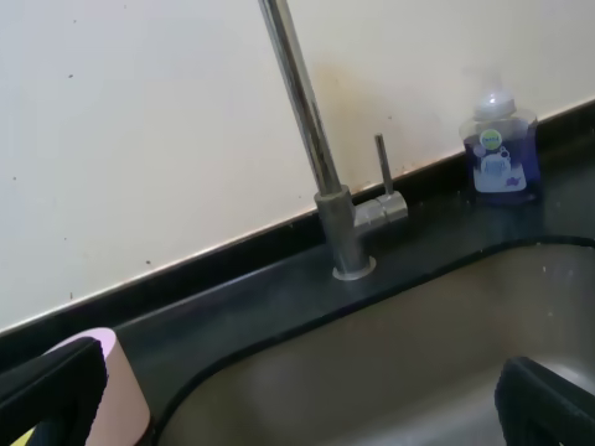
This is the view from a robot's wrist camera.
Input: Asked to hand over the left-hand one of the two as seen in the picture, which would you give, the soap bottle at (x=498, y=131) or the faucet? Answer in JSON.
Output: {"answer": "the faucet"}
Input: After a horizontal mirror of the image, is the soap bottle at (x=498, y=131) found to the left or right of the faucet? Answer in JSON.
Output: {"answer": "left"}
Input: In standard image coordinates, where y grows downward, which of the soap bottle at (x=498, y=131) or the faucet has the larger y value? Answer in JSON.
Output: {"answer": "the faucet"}
